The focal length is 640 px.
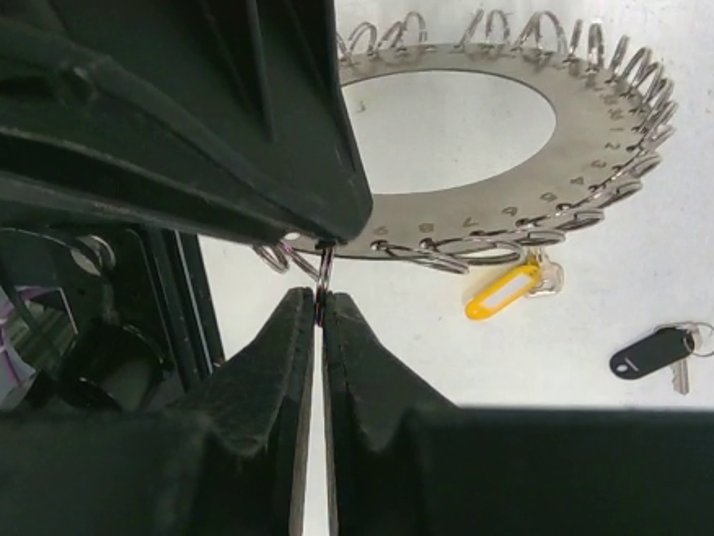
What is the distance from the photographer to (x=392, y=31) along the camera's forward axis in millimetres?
301

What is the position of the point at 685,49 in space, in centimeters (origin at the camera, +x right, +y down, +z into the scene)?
(14.7, -9.8, 28.5)

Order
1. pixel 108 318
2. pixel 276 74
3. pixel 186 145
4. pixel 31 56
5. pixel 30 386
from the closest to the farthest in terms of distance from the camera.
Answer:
pixel 31 56 < pixel 186 145 < pixel 276 74 < pixel 30 386 < pixel 108 318

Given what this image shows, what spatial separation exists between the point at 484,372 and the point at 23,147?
1.165 ft

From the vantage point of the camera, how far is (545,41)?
293 millimetres

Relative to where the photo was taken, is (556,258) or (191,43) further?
(556,258)

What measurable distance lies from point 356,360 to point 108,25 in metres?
0.058

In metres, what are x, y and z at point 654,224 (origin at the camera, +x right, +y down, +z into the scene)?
(0.153, -0.023, 0.335)

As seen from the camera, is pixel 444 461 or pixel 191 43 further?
pixel 191 43

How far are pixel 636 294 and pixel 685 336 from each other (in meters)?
0.037

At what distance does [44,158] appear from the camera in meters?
0.089

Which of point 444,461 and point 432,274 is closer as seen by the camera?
point 444,461

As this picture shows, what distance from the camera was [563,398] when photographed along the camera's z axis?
0.409 m

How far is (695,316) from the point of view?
36.1cm

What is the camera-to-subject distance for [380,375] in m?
0.092

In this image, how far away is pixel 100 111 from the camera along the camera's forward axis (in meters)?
0.067

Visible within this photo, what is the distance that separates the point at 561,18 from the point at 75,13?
264 millimetres

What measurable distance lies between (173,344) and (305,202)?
0.351 m

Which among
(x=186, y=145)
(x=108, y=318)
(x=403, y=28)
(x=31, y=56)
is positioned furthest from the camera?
(x=108, y=318)

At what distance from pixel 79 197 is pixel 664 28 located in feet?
0.904

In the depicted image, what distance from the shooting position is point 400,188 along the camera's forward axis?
34.7 centimetres

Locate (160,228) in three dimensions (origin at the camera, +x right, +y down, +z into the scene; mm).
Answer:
(-122, -25, 394)

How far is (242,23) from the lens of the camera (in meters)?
0.088
